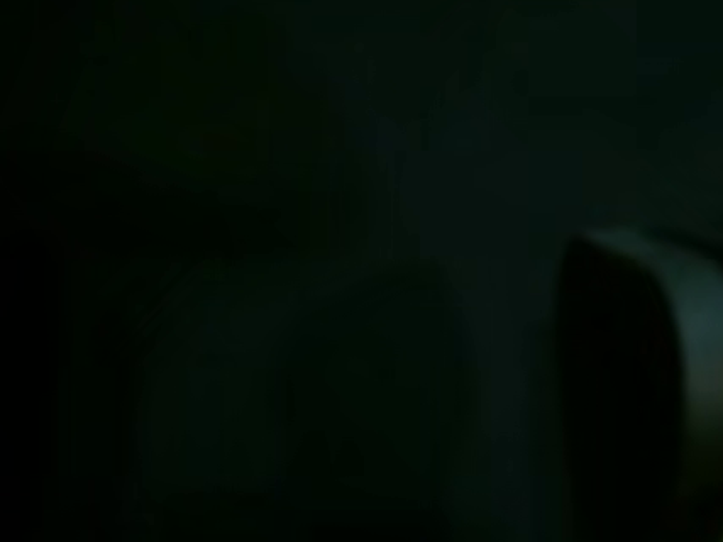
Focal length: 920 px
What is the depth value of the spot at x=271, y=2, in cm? 15.0
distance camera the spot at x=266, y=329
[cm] 14.6
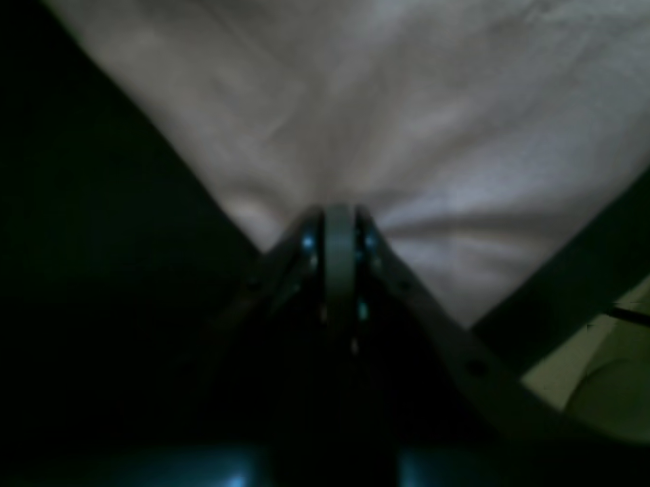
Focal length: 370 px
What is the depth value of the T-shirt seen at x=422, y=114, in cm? 13.6
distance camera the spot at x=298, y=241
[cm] 10.0
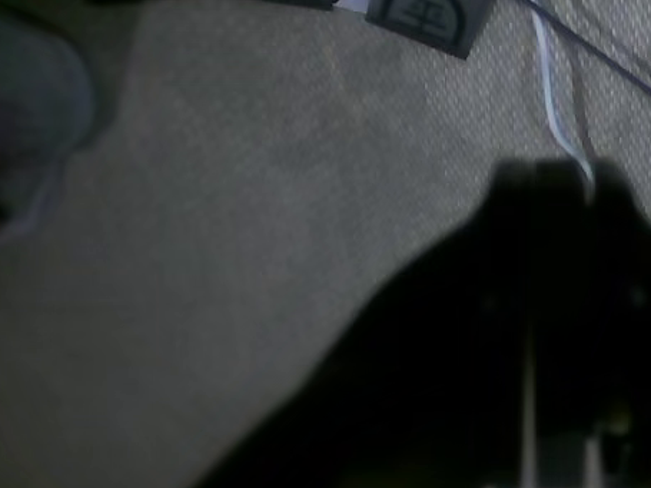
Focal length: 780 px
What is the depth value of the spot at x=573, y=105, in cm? 45.5
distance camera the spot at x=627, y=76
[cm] 43.6
